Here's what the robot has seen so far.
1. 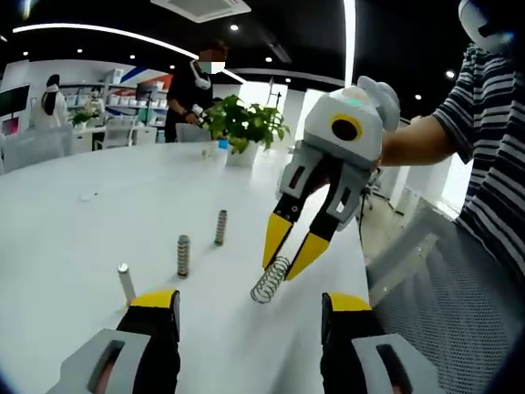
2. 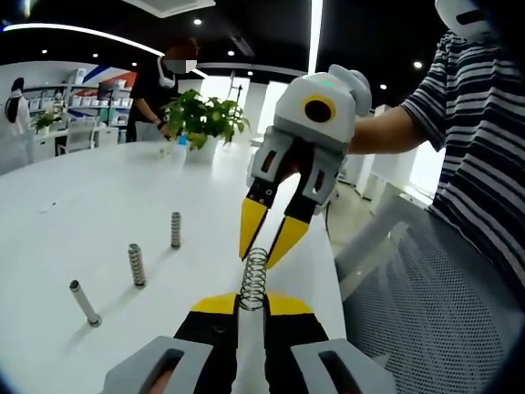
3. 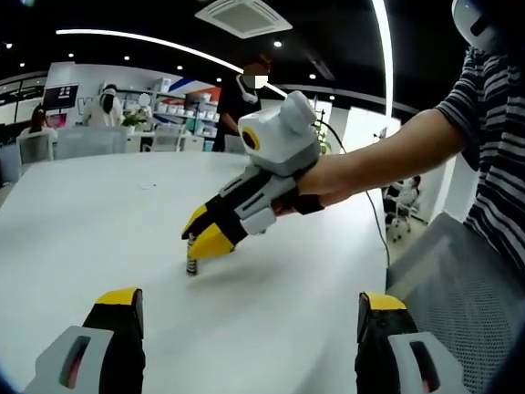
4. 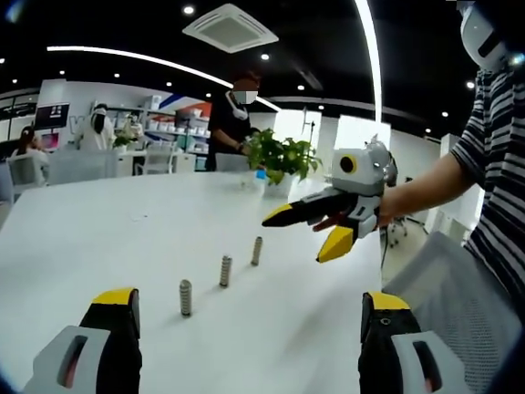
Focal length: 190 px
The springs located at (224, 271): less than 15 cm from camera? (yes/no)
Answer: No
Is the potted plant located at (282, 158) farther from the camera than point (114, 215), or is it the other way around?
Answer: The potted plant located at (282, 158)
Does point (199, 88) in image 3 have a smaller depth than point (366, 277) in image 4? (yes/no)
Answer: No
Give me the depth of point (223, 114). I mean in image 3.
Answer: 144.7 cm
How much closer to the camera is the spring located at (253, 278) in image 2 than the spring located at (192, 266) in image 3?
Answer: 9.0 cm
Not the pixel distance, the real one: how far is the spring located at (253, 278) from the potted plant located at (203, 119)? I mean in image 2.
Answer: 77.5 cm
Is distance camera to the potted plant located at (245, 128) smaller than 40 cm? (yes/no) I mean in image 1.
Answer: No
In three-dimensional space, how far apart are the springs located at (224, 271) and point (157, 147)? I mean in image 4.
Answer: 295.2 cm
